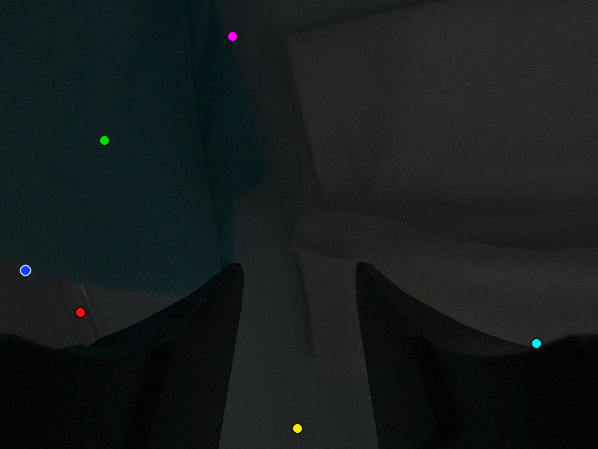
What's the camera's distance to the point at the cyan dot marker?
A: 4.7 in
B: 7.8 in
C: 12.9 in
B
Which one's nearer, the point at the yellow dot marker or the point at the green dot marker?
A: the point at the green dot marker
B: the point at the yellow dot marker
A
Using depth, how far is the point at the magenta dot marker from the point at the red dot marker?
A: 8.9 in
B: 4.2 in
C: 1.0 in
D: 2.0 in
A
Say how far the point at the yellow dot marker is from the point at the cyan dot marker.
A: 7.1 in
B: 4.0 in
A
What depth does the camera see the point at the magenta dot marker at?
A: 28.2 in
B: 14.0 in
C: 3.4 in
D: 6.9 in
D
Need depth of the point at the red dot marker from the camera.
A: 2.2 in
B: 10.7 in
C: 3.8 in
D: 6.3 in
B
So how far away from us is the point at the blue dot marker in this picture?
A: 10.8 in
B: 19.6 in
A
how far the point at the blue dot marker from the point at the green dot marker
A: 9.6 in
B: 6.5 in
B
